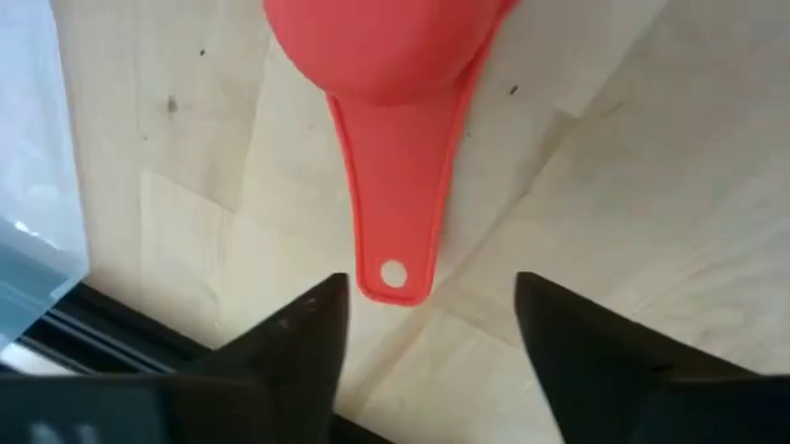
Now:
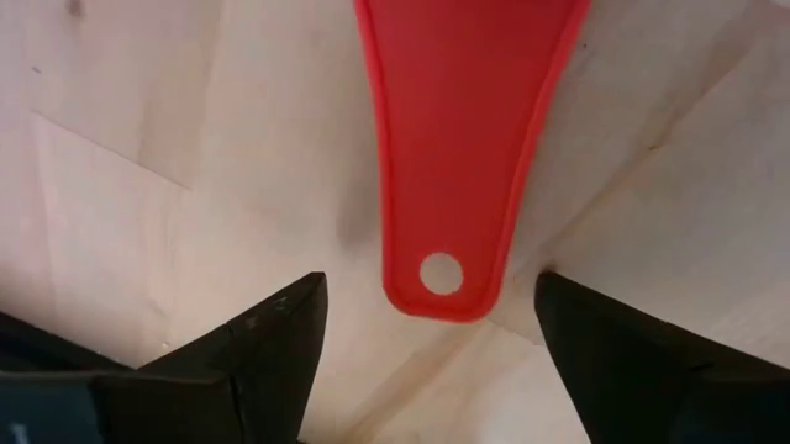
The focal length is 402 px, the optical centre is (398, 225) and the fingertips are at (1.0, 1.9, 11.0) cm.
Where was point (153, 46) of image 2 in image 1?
[216, 125]
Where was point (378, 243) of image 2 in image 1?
[353, 253]
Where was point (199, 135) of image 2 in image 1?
[243, 178]
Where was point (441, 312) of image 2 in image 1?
[395, 300]
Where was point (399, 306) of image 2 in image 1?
[368, 296]
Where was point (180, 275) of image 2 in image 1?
[229, 271]
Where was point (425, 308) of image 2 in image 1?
[385, 298]
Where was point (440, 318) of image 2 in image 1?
[394, 304]
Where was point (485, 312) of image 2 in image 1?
[423, 300]
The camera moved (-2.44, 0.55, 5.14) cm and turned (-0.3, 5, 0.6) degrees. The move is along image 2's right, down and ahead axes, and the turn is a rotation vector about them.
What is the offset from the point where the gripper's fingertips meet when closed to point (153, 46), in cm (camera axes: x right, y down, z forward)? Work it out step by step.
In image 1: (216, 125)
Lens distortion: small
Without the rotation = (216, 125) rotated by (0.3, -5, -0.6) degrees = (170, 120)
Disparity in y = 120 − 46 = 74 px
Pixels from centre = 120 − 225 = -105 px
Depth = (focal length × move down − pixels from centre × move ahead) ÷ disparity = (402 × 0.55 − (-105) × 5.14) ÷ 74 = (221.1 − (-539.7)) ÷ 74 = 760.8 ÷ 74 = 10.3 cm
Right of the camera ≈ -6.4 cm
Down from the camera ≈ -4.7 cm
From the fingertips = (right, down, depth) − fingertips = (-6.4, -4.7, 10.3) − (1.0, 1.9, 11.0) = (-7.4, -6.6, -0.7) cm
If I closed now, would that point be between the fingertips? no
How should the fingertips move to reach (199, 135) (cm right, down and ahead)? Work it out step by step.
In image 1: (243, 178)
Lens distortion: small
Without the rotation = (243, 178) rotated by (0.3, -5, -0.6) degrees = (201, 176)
Disparity in y = 176 − 135 = 41 px
Pixels from centre = 176 − 225 = -49 px
Depth = (focal length × move down − pixels from centre × move ahead) ÷ disparity = (402 × 0.55 − (-49) × 5.14) ÷ 41 = (221.1 − (-251.86)) ÷ 41 = 472.96 ÷ 41 = 11.5 cm
Right of the camera = (x − centre x) × depth ÷ focal length = (199 − 398) × 11.5 ÷ 402 = -5.7 cm
Down from the camera = (y − centre y) × depth ÷ focal length = (135 − 225) × 11.5 ÷ 402 = -2.6 cm
From the fingertips = (right, down, depth) − fingertips = (-5.7, -2.6, 11.5) − (1.0, 1.9, 11.0) = (-6.7, -4.5, 0.5) cm
If I closed now, would that point be between the fingertips? no
